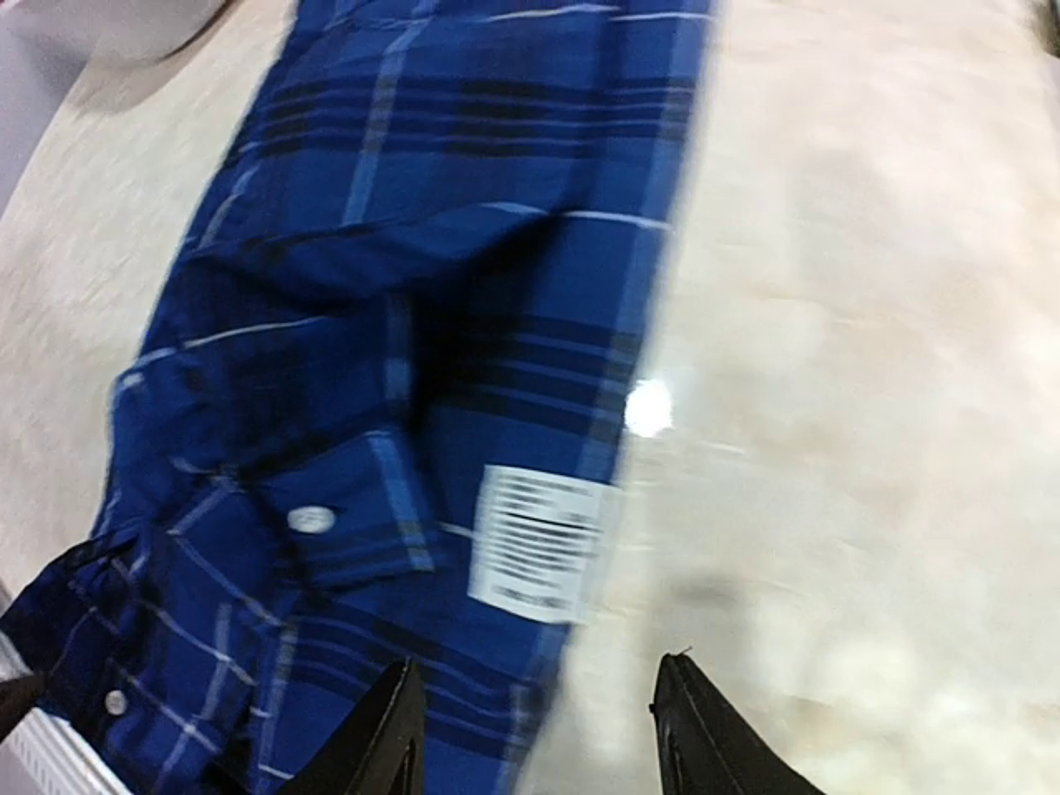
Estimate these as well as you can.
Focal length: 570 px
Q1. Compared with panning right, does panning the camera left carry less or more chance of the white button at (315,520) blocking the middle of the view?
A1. more

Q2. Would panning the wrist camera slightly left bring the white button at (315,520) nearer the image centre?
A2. yes

